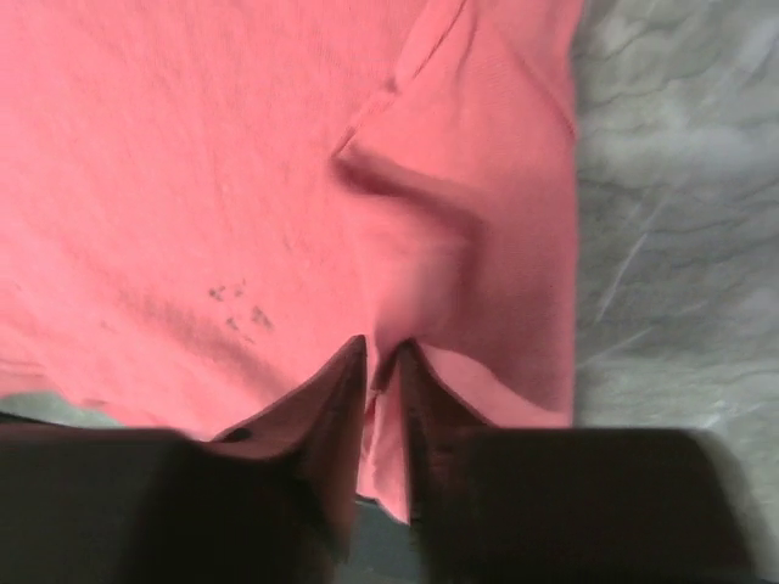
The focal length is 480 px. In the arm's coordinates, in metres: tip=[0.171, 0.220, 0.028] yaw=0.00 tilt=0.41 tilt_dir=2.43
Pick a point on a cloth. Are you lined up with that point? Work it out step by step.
Cloth: pixel (245, 185)
Where the gripper would land: (384, 344)
Error right in the picture ~ -0.051 m
Error up in the picture ~ 0.041 m
Picture right, in the arm's axes = (cos(yaw), sin(yaw)) = (cos(0.00), sin(0.00)) = (1.000, 0.000)
Picture up, in the arm's axes = (-sin(yaw), cos(yaw)) = (0.000, 1.000)
Move = error right * picture right + error up * picture up = -0.051 * (1.000, 0.000) + 0.041 * (0.000, 1.000) = (-0.051, 0.041) m
Target = tip + move = (0.171, 0.220) + (-0.051, 0.041) = (0.120, 0.261) m
Length of the move = sqrt((-0.051)**2 + 0.041**2) = 0.065 m
Lined up (within 0.02 m)? 0.065 >= 0.02, so no
